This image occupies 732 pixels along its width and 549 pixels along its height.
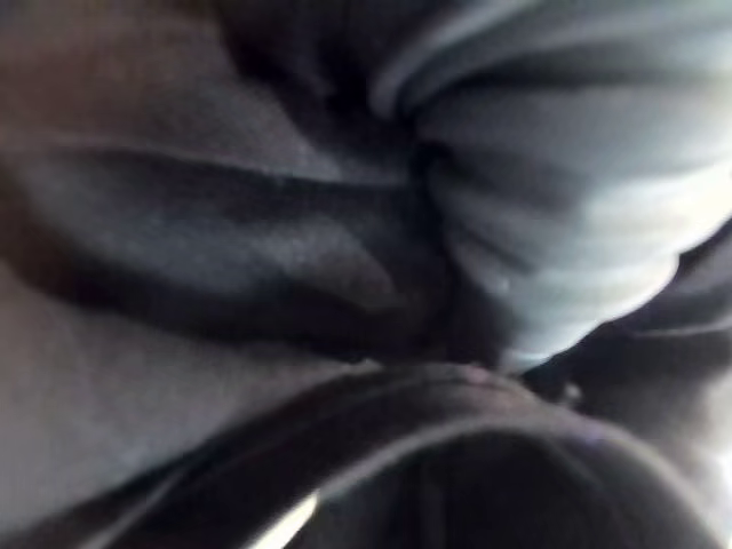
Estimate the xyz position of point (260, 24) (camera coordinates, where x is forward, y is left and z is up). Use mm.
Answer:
(70, 22, 53)

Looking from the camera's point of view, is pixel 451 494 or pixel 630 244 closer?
pixel 630 244

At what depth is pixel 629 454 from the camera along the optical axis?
2.54 inches

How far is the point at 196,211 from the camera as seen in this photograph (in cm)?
6.6

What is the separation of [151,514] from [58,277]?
40 millimetres

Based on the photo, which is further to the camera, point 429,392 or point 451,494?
point 451,494

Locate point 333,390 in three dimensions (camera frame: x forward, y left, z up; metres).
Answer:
(0.065, 0.007, -0.018)

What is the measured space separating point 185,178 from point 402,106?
42 mm

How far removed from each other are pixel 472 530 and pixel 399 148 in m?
0.09

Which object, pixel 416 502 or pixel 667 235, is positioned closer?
pixel 667 235

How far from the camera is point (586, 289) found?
7.0cm

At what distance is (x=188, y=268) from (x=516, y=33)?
62mm

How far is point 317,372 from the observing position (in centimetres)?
6.7

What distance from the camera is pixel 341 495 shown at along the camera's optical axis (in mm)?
80

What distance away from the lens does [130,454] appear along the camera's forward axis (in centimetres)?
5.1

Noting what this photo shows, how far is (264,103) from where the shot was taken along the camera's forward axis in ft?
0.23

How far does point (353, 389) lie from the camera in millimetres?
66

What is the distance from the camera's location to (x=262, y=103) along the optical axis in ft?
0.23

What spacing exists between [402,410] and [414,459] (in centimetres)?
3.4

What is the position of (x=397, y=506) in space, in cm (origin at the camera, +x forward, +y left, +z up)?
(8.8, -0.6, -5.2)
